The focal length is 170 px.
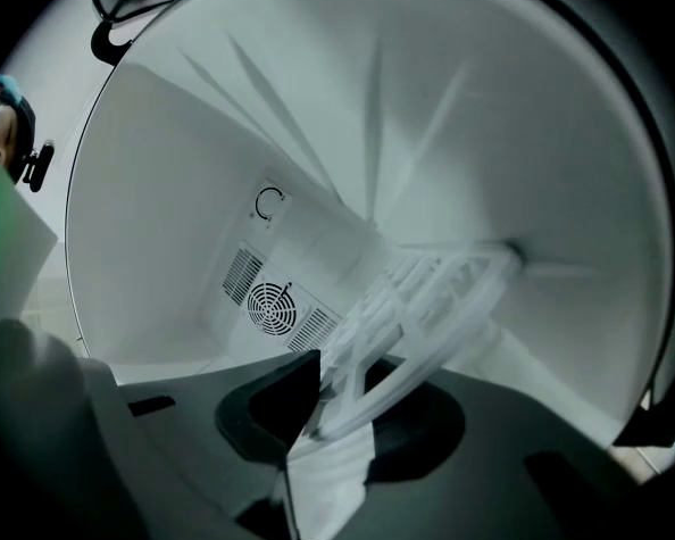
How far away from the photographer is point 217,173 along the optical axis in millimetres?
152

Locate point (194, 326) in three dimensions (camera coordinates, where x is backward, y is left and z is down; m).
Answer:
(-0.264, 0.273, 0.108)

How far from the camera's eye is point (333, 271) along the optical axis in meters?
0.213

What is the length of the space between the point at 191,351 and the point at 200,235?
208 millimetres

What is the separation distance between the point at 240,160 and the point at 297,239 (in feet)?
0.386

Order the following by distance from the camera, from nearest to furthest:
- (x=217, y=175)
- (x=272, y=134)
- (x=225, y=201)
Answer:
(x=272, y=134)
(x=217, y=175)
(x=225, y=201)

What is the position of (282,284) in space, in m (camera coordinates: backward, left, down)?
(-0.225, 0.075, 0.020)

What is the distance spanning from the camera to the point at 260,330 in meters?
0.245

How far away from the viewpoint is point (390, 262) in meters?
0.200

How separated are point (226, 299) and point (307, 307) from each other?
14.1 cm

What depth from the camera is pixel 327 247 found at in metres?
0.210

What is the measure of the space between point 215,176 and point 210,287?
18.1cm

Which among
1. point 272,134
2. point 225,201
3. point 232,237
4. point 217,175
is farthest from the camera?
point 232,237

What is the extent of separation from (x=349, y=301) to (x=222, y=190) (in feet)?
0.689

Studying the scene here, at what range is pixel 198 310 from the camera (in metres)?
0.261

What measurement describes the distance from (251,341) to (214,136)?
28.1 cm

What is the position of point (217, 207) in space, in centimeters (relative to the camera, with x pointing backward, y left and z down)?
(-18.4, 15.1, -7.9)

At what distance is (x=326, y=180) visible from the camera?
0.119 m

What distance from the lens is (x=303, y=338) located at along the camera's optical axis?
0.769 feet

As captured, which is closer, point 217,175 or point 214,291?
point 217,175

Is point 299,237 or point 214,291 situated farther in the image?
point 214,291

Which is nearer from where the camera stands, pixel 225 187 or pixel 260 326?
pixel 225 187

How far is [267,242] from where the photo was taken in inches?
8.70
